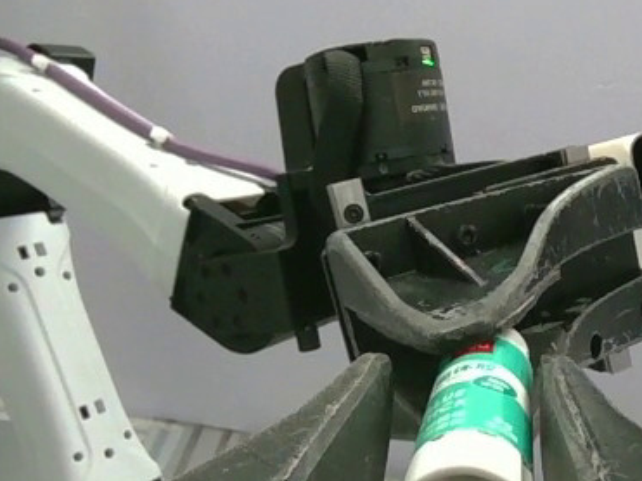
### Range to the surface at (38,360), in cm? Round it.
50 cm.

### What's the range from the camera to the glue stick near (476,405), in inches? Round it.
4 in.

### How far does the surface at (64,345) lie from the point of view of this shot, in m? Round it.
0.51 m.

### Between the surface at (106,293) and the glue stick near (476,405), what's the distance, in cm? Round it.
73 cm.

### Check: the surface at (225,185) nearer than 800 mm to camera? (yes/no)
Yes.

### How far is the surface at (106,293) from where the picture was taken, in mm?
803 mm.

